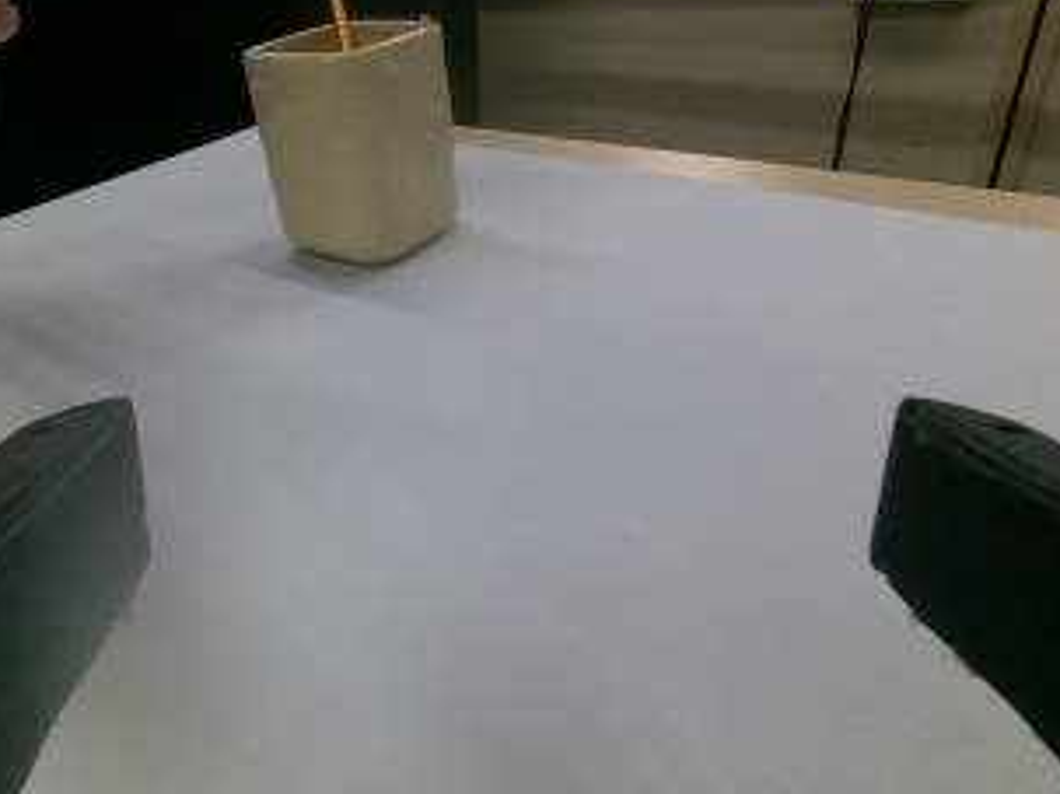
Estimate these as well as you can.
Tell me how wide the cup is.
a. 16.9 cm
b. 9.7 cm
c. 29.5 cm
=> b.
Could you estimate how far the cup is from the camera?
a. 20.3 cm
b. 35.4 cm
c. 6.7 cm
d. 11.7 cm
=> b.
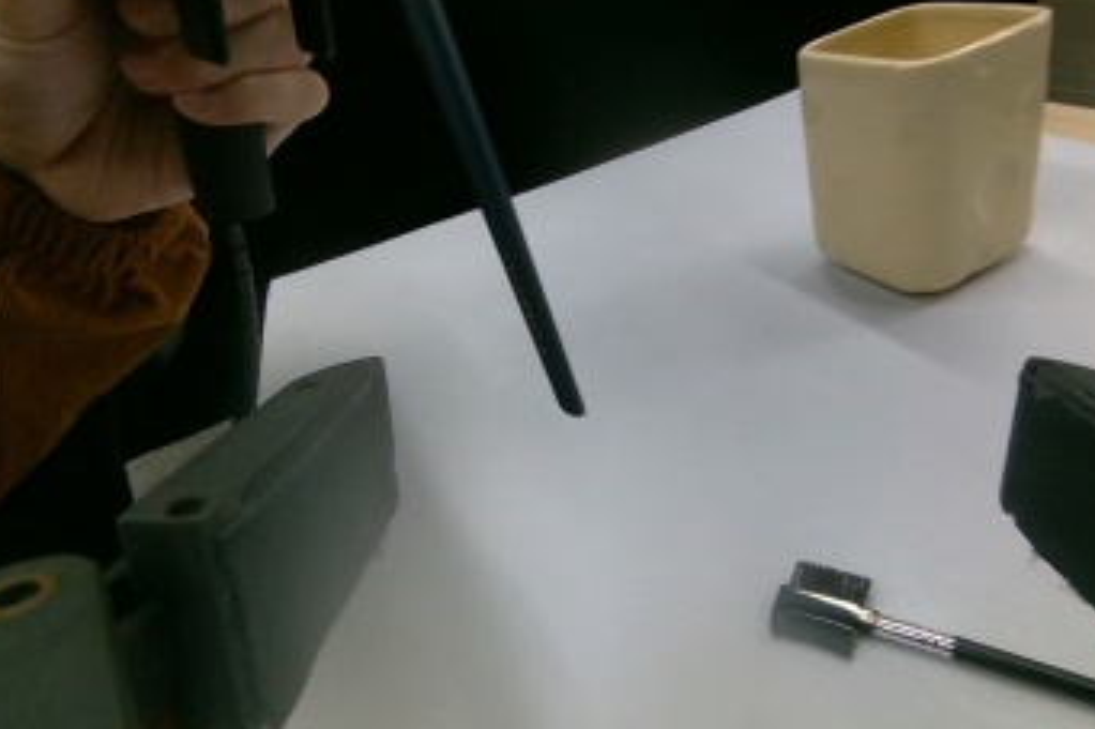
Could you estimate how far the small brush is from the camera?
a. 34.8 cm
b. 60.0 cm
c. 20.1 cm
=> c.
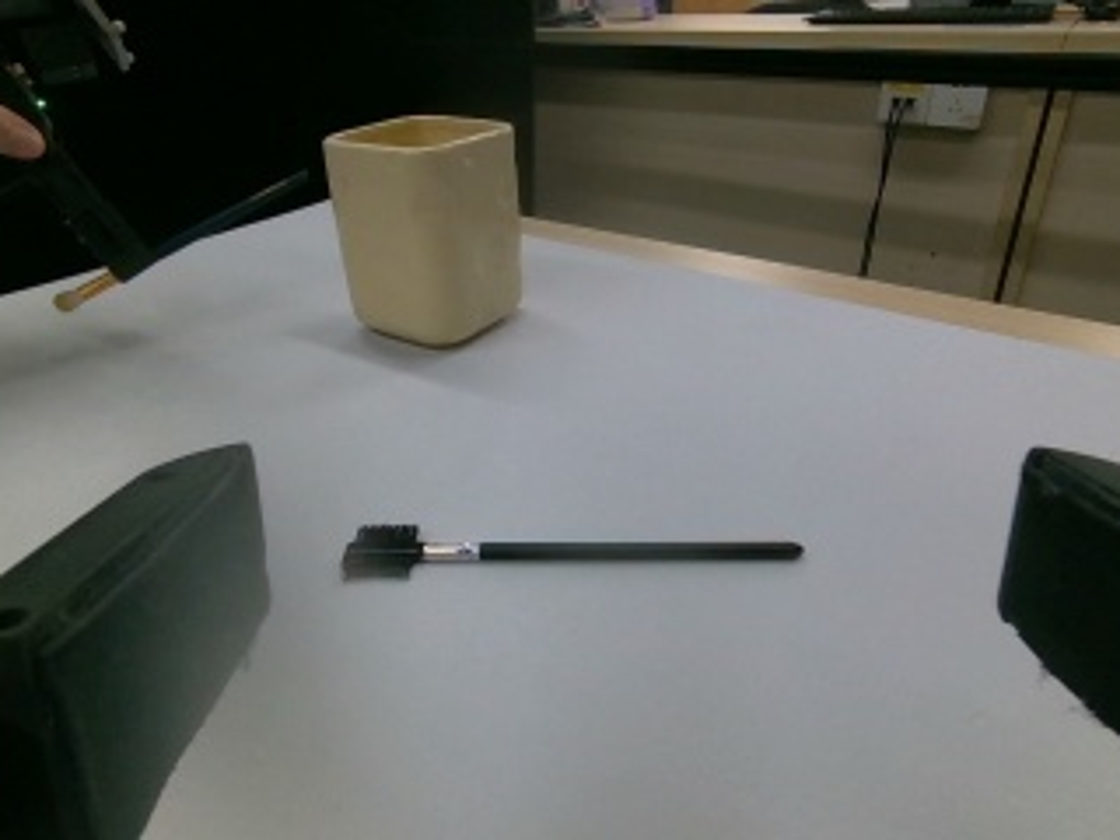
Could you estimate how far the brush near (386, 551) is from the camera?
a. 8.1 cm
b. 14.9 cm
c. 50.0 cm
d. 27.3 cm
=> d.
